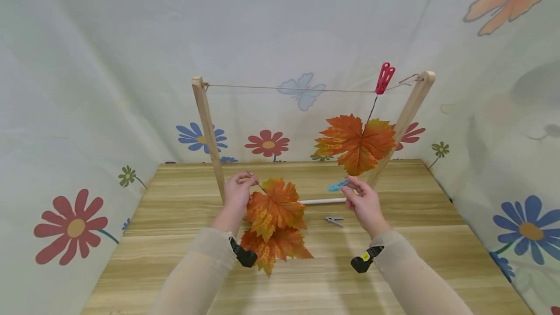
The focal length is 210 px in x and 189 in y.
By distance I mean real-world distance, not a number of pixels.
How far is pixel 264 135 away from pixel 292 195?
23.9 cm

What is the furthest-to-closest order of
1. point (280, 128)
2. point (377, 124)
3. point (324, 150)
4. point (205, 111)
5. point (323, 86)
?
point (280, 128) > point (323, 86) > point (324, 150) > point (377, 124) > point (205, 111)

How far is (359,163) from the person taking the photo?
495mm

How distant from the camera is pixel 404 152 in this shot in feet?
2.696

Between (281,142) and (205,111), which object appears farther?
(281,142)

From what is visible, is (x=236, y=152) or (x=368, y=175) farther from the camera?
(x=236, y=152)

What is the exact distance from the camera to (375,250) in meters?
0.420

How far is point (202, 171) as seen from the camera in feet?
2.683

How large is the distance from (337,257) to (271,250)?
176 mm

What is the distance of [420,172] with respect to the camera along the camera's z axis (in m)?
0.791

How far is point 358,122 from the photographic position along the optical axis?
0.442m

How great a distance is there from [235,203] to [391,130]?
0.370 m

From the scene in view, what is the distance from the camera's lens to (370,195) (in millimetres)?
476

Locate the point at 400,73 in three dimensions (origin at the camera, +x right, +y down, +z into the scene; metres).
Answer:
(0.283, -0.230, 0.525)

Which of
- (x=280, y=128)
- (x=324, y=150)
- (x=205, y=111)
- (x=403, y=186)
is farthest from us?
(x=403, y=186)

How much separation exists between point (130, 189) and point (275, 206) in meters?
0.459

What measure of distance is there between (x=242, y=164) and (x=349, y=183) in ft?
1.489

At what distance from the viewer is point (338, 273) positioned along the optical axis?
0.538m

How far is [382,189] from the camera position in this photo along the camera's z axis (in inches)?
29.00

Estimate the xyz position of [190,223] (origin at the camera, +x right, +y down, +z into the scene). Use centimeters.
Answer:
(-27.8, 21.0, 63.1)

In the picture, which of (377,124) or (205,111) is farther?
(377,124)

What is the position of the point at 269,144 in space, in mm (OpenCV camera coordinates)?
(-54, -52, 731)

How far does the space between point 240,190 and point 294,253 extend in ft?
0.823
